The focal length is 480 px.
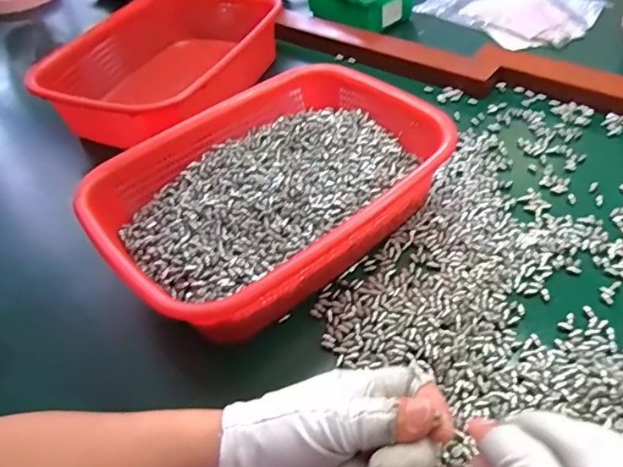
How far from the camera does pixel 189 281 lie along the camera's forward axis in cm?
35.8

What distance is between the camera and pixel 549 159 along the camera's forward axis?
0.466 m

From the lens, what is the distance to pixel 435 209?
43.5 cm

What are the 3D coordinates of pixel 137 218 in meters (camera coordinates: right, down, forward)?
(-0.149, -0.012, 0.424)

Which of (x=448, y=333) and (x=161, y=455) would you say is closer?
(x=161, y=455)

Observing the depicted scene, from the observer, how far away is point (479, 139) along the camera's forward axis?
1.639 ft

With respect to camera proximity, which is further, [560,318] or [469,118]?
[469,118]

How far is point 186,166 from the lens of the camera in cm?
46.0

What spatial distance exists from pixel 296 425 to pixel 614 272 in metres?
0.288

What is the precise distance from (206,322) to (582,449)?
21.9 cm

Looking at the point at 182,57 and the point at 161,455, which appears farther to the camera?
the point at 182,57

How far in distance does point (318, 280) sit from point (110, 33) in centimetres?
47.4

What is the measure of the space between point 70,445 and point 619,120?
1.849ft

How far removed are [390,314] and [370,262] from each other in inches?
2.16

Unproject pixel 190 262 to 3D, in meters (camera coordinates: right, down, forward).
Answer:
(-0.090, 0.023, 0.364)

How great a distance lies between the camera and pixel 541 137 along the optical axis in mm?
490

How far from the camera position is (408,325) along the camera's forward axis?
0.353 m

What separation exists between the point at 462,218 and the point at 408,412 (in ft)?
0.785

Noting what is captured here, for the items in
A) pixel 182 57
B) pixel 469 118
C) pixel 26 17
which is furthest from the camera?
pixel 26 17

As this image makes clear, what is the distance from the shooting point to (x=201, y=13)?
73.4 cm

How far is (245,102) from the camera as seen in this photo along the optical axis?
1.572 feet

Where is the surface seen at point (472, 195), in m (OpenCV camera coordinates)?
(0.152, -0.035, 0.442)

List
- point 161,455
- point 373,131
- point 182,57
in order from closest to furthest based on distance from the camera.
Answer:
1. point 161,455
2. point 373,131
3. point 182,57
